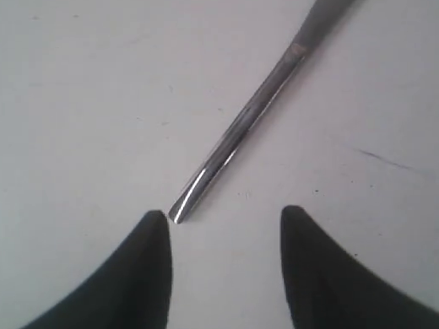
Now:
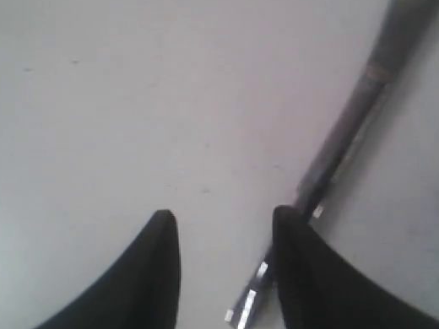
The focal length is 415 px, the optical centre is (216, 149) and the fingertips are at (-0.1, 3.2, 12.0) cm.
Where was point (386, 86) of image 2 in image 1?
[303, 58]
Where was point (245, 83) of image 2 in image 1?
[200, 47]
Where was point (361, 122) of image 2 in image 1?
[280, 85]
